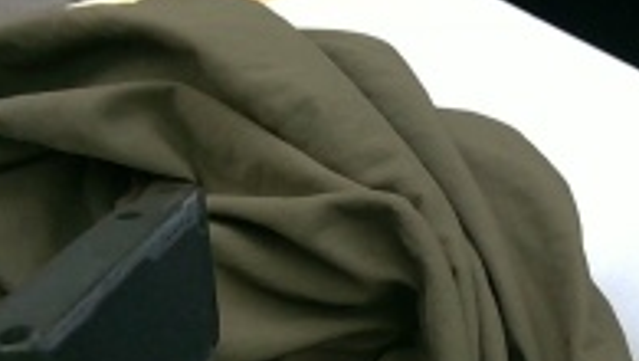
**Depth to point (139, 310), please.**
around 78 mm

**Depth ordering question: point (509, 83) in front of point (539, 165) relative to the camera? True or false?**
false

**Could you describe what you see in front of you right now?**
A large piece of olive-brown fabric lies bunched up across most of the view, with a bright white surface behind it on the right. A dark, angular gripper part with small round holes juts in at the lower left, and the top right corner is black.

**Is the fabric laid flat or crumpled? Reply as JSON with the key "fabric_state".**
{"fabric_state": "crumpled"}

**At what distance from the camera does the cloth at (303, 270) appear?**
around 181 mm

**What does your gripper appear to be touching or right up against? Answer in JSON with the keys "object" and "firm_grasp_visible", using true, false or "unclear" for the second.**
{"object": "olive-brown fabric", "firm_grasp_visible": "unclear"}

